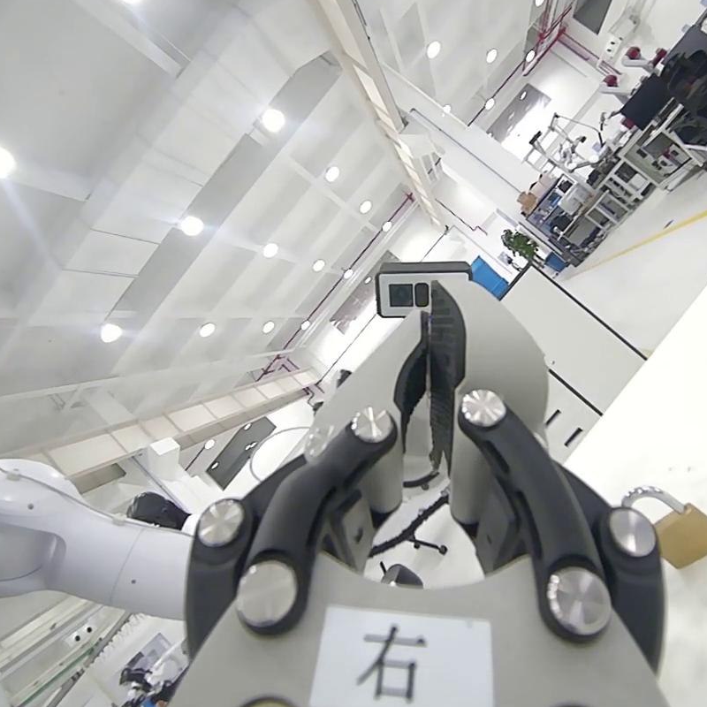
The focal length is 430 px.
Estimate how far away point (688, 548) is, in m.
0.282
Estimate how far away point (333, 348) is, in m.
7.802
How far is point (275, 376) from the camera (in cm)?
774.5
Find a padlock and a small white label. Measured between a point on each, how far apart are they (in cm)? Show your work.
Padlock: at (689, 535), depth: about 28.0 cm
Small white label: at (383, 665), depth: about 5.5 cm
Difference across the image: about 22.5 cm
Depth difference = 28.0 - 5.5 = 22.5 cm
Total distance = sqrt(difference across the image^2 + depth difference^2) = sqrt(22.5^2 + 22.5^2) = 31.8 cm
